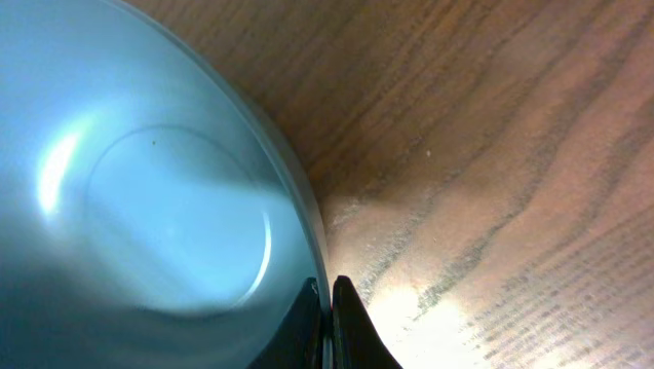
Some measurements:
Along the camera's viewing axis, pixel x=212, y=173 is 13.8 cm out.
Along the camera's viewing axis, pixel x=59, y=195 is 14.8 cm out.
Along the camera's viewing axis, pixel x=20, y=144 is 13.7 cm out.
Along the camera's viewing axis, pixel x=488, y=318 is 12.9 cm out.
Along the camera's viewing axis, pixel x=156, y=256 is 15.2 cm out.
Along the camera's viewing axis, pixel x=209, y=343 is 14.7 cm out.
